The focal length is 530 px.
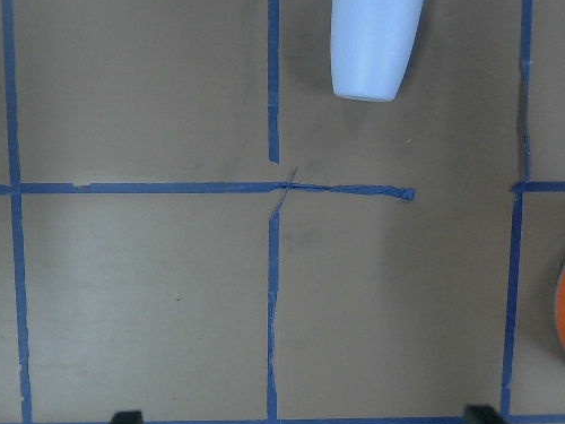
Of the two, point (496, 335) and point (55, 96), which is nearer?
point (55, 96)

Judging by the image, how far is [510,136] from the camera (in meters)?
0.514

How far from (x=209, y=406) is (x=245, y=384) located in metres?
0.043

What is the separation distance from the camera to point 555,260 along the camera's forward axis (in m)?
0.527

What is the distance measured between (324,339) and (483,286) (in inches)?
6.48

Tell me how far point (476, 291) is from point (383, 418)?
0.521 ft

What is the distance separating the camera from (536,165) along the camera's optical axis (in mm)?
518

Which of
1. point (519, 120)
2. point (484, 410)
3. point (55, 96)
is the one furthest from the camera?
point (519, 120)

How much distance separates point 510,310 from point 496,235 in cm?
7.7

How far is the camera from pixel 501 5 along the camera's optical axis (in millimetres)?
503

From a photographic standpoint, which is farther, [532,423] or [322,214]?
[532,423]

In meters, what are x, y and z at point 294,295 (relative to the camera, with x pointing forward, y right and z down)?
(0.512, 0.012, 0.082)

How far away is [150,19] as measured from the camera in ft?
1.582

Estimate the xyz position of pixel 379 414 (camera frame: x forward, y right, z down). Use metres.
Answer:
(0.529, 0.098, 0.205)

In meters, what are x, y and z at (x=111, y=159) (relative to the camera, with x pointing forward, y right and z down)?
(0.490, -0.161, -0.049)

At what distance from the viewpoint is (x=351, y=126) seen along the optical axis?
503mm

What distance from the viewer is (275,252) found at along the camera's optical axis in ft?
1.666

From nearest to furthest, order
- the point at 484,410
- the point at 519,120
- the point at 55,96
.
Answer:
the point at 484,410 < the point at 55,96 < the point at 519,120

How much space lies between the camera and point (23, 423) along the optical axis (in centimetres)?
50.4

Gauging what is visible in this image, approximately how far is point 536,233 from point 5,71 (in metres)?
0.527

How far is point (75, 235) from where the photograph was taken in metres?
0.493

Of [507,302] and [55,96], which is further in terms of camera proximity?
[507,302]

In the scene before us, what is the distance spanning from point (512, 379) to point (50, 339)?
0.463 m
